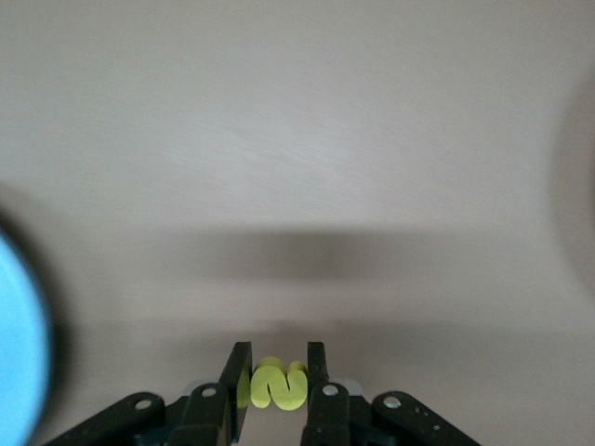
distance the blue plate at pixel 19,344 to the spot at pixel 41,73: 15.3 centimetres.
the spot at pixel 13,307 camera distance: 19.9 centimetres.
the blue plate at pixel 19,344 camera range: 20.1 centimetres.
the spot at pixel 41,73 observed depth: 20.1 centimetres.
the spot at pixel 372,41 z distance from camera: 20.1 centimetres.
